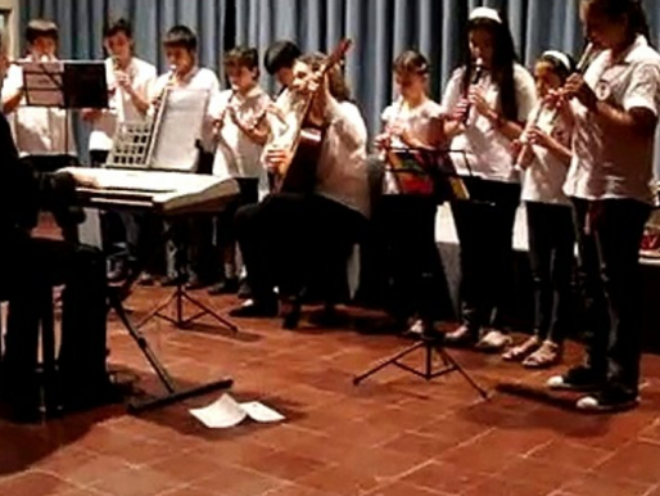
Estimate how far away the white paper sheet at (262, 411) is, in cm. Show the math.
Edges: (242, 402), (278, 421)
True span ≈ 14.5 cm
Apparent span = sqrt((278 - 242)^2 + (421 - 402)^2) = 41 px
Focal length ≈ 1130 px
Distance = focal length * true span / apparent span = 1130 * 14.5 / 41 = 399.6 cm
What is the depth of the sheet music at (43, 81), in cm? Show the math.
Edges: (48, 61), (48, 107)
True span ≈ 21.7 cm
Apparent span = 107 - 61 = 46 px
Distance = focal length * true span / apparent span = 1130 * 21.7 / 46 = 533.1 cm
